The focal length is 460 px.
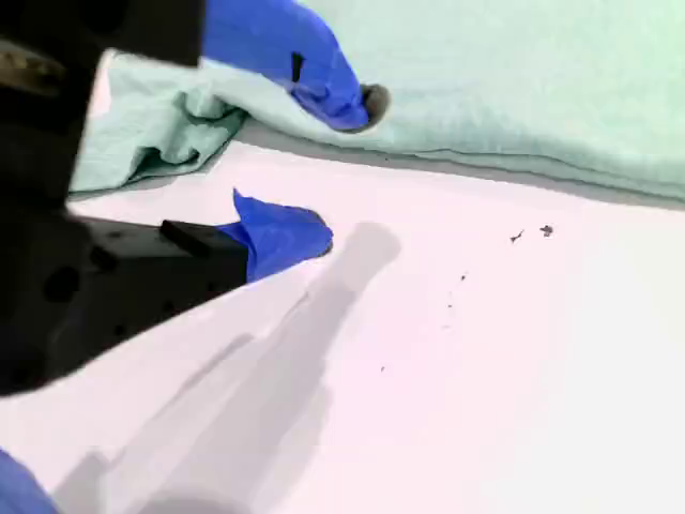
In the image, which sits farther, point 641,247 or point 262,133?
point 262,133

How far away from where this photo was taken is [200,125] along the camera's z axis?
0.729 feet

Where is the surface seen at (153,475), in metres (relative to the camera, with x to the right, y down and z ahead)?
(-0.060, 0.071, 0.133)

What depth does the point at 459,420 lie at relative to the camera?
11.9 cm

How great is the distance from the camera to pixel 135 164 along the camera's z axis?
217mm

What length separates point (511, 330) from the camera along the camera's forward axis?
5.14 inches

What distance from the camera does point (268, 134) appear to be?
217 millimetres

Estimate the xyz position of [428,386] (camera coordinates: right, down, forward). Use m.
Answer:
(0.017, 0.042, 0.127)

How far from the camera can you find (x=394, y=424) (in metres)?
0.123

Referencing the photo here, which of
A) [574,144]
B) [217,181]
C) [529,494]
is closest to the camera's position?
[529,494]

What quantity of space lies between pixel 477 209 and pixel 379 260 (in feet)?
0.129

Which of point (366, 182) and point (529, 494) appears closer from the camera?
point (529, 494)

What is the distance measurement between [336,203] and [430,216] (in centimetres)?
3.9

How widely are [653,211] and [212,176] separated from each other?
172 millimetres

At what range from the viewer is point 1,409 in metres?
0.166

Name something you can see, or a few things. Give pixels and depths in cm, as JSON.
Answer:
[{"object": "bunched sleeve", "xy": [161, 140], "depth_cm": 21.3}]

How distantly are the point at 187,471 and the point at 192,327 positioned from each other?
52mm

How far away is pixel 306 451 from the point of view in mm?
125
